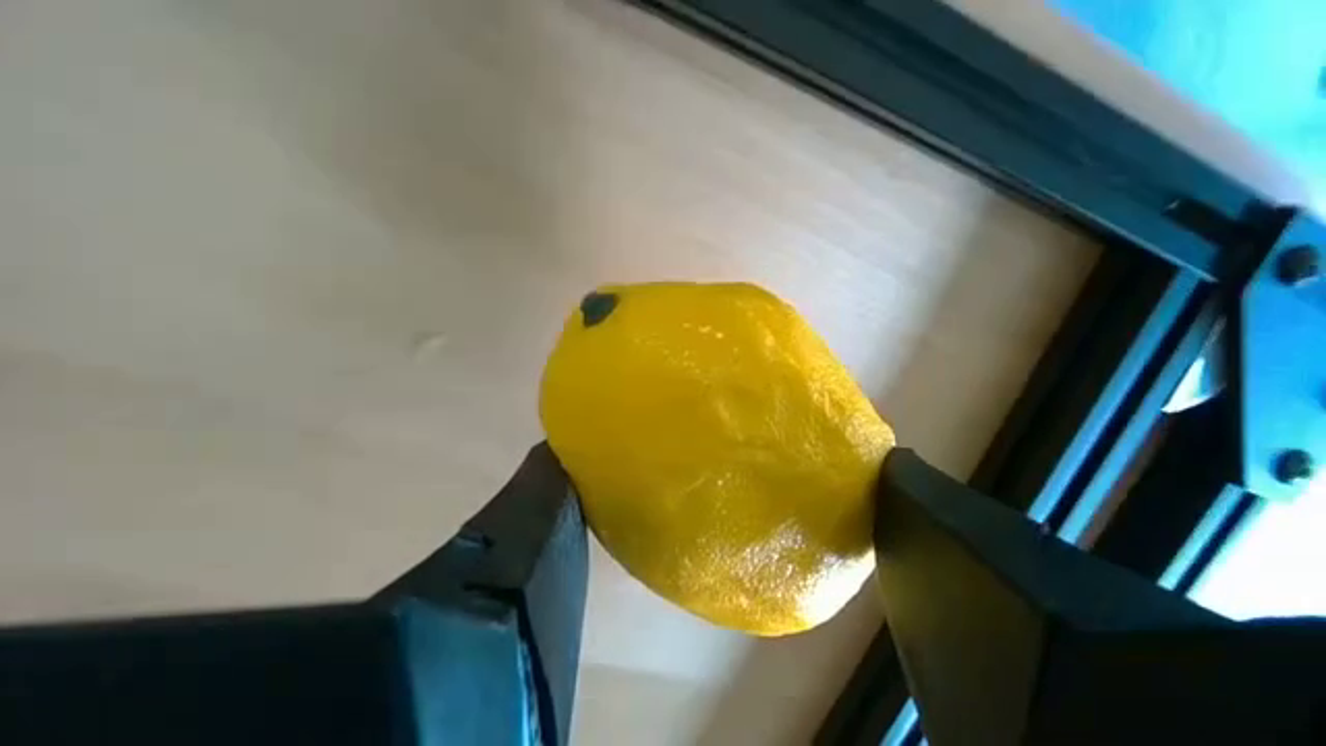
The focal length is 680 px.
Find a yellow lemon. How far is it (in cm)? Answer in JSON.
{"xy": [713, 450], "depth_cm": 8.9}
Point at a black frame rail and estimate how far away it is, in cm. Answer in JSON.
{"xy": [1078, 448], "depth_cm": 16.0}
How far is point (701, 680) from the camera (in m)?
0.187
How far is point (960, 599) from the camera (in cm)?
7.7
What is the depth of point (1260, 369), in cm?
15.7
